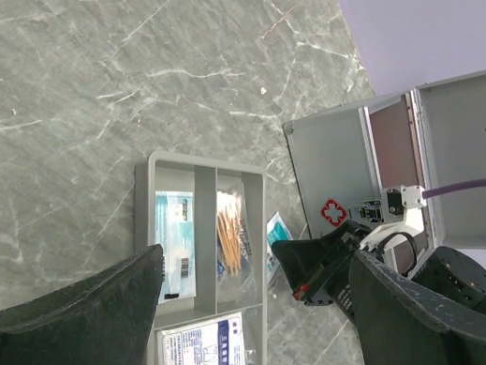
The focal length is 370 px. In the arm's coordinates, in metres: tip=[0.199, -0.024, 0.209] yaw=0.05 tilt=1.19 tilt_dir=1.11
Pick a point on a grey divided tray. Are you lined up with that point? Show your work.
Grey divided tray: at (170, 172)
Spot straight below the gripper: (59, 243)
Gap right in the picture ≈ 0.096 m
Gap up in the picture ≈ 0.068 m
Picture right, in the arm's axes = (cos(yaw), sin(yaw)) = (cos(0.05), sin(0.05)) = (0.999, 0.050)
Picture up, in the arm's axes = (-sin(yaw), cos(yaw)) = (-0.050, 0.999)
Move = gap right × picture right + gap up × picture up = 0.096 × (0.999, 0.050) + 0.068 × (-0.050, 0.999) = (0.093, 0.073) m
New position = tip + move = (0.199, -0.024) + (0.093, 0.073) = (0.292, 0.049) m
Length of the move = √(0.093² + 0.073²) = 0.118 m
Lined up (within 0.02 m)? 0.118 ≥ 0.02, so no
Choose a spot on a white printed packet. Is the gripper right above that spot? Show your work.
White printed packet: at (201, 355)
Spot straight below the gripper: (59, 243)
Gap right in the picture ≈ 0.119 m
Gap up in the picture ≈ -0.105 m
Picture right, in the arm's axes = (cos(yaw), sin(yaw)) = (cos(0.05), sin(0.05)) = (0.999, 0.050)
Picture up, in the arm's axes = (-sin(yaw), cos(yaw)) = (-0.050, 0.999)
Move = gap right × picture right + gap up × picture up = 0.119 × (0.999, 0.050) + (-0.105) × (-0.050, 0.999) = (0.124, -0.099) m
New position = tip + move = (0.199, -0.024) + (0.124, -0.099) = (0.323, -0.123) m
Length of the move = √(0.124² + (-0.099)²) = 0.159 m
Lined up (within 0.02 m)? 0.159 ≥ 0.02, so no
